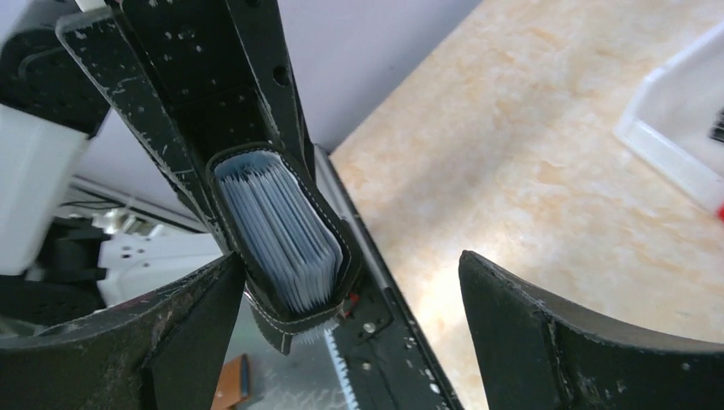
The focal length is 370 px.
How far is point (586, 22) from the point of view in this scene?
0.484 metres

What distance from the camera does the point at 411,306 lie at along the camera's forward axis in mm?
494

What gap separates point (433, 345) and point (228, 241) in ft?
1.240

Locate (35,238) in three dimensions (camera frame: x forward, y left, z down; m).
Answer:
(0.304, 0.272, 0.026)

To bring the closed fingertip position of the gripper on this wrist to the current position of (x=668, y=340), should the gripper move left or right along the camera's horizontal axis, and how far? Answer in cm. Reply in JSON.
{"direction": "right", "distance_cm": 5.9}

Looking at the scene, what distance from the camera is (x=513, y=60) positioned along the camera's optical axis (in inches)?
21.05

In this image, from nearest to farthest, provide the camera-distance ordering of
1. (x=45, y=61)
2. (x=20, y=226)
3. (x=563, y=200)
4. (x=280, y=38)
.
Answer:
(x=280, y=38), (x=45, y=61), (x=20, y=226), (x=563, y=200)

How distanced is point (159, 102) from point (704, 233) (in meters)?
0.443

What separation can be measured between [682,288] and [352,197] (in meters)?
0.445

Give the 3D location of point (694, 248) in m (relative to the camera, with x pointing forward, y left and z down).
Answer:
(0.336, -0.306, 0.037)

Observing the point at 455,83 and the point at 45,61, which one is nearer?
the point at 45,61

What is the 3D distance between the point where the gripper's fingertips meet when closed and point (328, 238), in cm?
1.6

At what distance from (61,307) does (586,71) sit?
2.090 ft

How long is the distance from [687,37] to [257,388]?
747mm

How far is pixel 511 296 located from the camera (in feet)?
0.321

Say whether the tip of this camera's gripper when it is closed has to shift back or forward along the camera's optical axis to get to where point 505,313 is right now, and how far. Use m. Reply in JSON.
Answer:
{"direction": "back", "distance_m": 0.048}

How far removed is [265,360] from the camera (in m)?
0.617

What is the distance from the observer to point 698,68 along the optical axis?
13.42 inches

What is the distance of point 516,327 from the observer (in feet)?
0.311

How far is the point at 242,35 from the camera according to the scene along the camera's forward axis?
0.512ft

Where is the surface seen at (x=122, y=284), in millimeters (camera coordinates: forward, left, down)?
(369, 242, 78)

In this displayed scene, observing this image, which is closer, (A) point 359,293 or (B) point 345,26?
(A) point 359,293

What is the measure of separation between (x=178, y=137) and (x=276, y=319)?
0.284 ft

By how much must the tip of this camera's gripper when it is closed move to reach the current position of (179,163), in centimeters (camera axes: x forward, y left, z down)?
(0.7, 7.3, -3.9)

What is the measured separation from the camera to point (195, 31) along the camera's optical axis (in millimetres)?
156

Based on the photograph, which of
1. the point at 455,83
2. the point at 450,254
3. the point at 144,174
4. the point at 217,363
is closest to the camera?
the point at 217,363

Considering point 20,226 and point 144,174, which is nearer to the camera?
point 20,226
